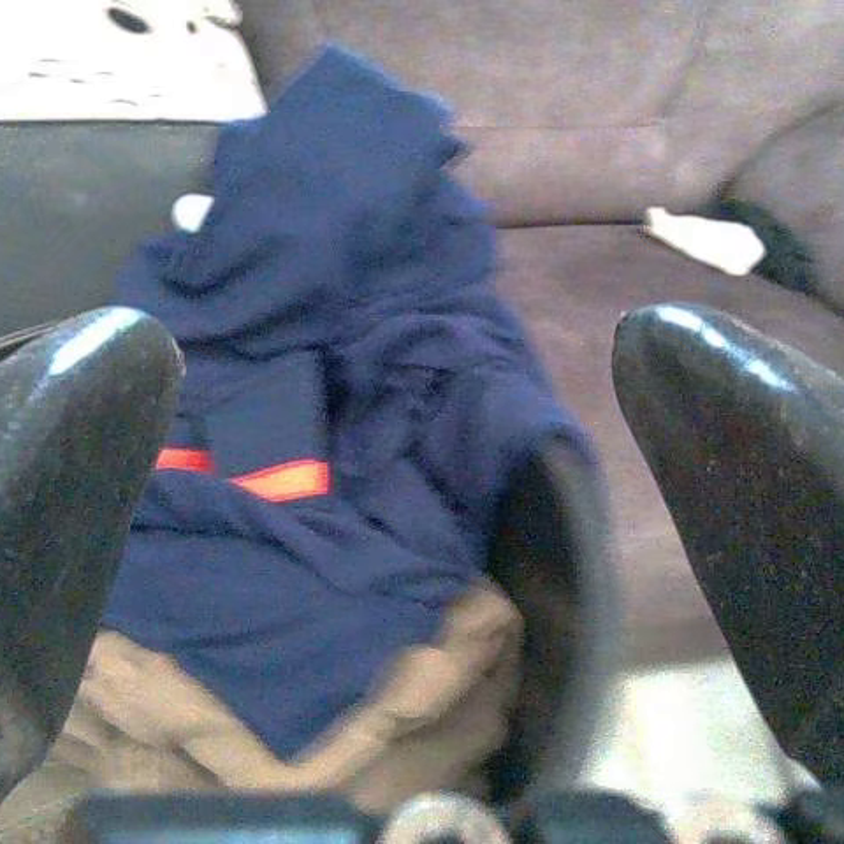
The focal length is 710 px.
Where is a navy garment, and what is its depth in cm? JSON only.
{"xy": [338, 259], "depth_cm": 31.3}
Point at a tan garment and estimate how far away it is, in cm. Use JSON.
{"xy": [146, 728], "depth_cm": 24.6}
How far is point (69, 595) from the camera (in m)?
0.07
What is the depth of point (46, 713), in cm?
7.0
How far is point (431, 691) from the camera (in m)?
0.25
